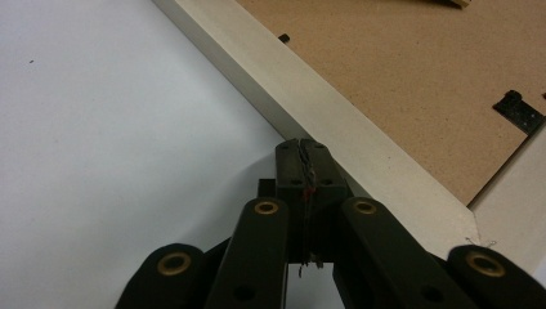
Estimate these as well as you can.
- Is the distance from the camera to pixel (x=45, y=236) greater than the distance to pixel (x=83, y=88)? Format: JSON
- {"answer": false}
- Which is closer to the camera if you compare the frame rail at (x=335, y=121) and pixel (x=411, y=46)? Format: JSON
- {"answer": "frame rail at (x=335, y=121)"}
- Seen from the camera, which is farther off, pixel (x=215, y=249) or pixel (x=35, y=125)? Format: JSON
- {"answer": "pixel (x=35, y=125)"}
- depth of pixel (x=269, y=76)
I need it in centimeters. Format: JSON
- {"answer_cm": 11.6}
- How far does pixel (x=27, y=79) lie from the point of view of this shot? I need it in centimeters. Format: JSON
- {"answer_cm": 13.0}
